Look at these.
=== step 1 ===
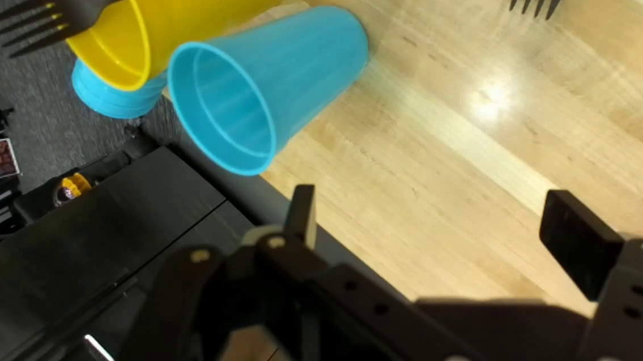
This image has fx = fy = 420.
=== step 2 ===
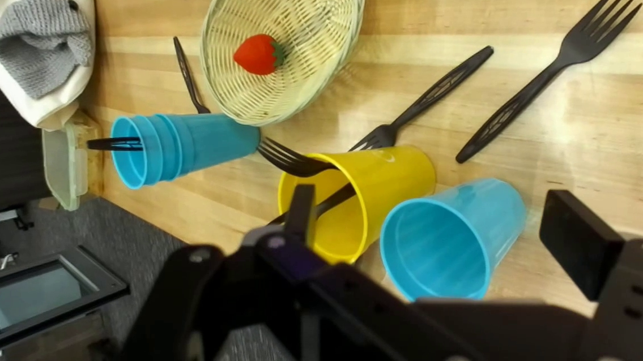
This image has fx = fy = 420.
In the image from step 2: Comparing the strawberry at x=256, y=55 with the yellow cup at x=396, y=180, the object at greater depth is the strawberry.
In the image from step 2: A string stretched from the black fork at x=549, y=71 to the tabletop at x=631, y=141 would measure 7.3 centimetres.
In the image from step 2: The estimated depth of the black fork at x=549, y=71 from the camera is 30.8 centimetres.
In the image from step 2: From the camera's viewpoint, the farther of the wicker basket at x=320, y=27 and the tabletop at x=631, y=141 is the wicker basket.
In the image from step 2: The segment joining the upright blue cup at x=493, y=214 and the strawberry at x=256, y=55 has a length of 30.0 centimetres.
